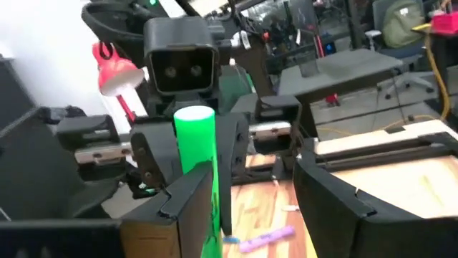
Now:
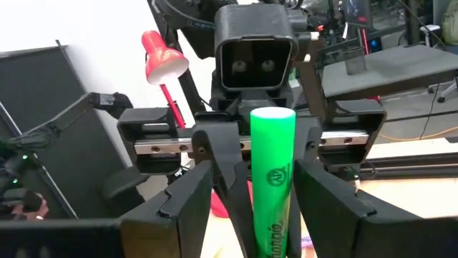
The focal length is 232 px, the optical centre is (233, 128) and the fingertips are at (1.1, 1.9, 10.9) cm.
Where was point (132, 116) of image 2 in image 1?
[70, 125]
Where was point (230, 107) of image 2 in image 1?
[166, 109]
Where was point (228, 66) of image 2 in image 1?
[160, 72]
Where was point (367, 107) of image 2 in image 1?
[286, 100]
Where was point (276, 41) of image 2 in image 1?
[198, 48]
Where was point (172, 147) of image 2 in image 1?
[114, 152]
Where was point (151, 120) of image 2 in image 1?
[89, 128]
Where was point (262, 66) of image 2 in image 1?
[191, 71]
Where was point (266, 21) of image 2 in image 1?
[188, 31]
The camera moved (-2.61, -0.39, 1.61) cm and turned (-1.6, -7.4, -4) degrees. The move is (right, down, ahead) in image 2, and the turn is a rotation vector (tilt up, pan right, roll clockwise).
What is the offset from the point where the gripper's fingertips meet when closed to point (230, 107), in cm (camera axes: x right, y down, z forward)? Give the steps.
Same point in image 1: (166, 109)
Lens distortion: small
Without the rotation = (166, 109) rotated by (1.6, 7.4, 4) degrees = (199, 100)
Shift in x = 199 - 230 = -31 px
Pixels from centre = 199 - 233 = -34 px
Depth = (focal length × move right - pixels from centre × move ahead) / shift = (232 × (-2.61) - (-34) × 1.61) / (-31) = (-605.52 - (-54.74)) / (-31) = -550.78 / (-31) = 17.8 cm
Right of the camera = (x - centre x) × depth / focal length = (230 - 233) × 17.8 / 232 = -0.2 cm
Down from the camera = (y - centre y) × depth / focal length = (107 - 128) × 17.8 / 232 = -1.6 cm
Offset = (right, down, depth) - fingertips = (-0.2, -1.6, 17.8) - (1.1, 1.9, 10.9) = (-1.3, -3.5, 6.9) cm
Between the fingers? no
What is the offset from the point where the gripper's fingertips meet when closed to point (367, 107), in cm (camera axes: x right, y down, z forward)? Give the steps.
Same point in image 1: (286, 100)
Lens distortion: small
Without the rotation = (286, 100) rotated by (1.6, 7.4, 4) degrees = (321, 97)
Shift in x = 321 - 367 = -46 px
Pixels from centre = 321 - 233 = 88 px
Depth = (focal length × move right - pixels from centre × move ahead) / shift = (232 × (-2.61) - 88 × 1.61) / (-46) = (-605.52 - 141.68) / (-46) = -747.2 / (-46) = 16.2 cm
Right of the camera = (x - centre x) × depth / focal length = (367 - 233) × 16.2 / 232 = 9.4 cm
Down from the camera = (y - centre y) × depth / focal length = (107 - 128) × 16.2 / 232 = -1.5 cm
Offset = (right, down, depth) - fingertips = (9.4, -1.5, 16.2) - (1.1, 1.9, 10.9) = (8.3, -3.4, 5.3) cm
Between the fingers? no
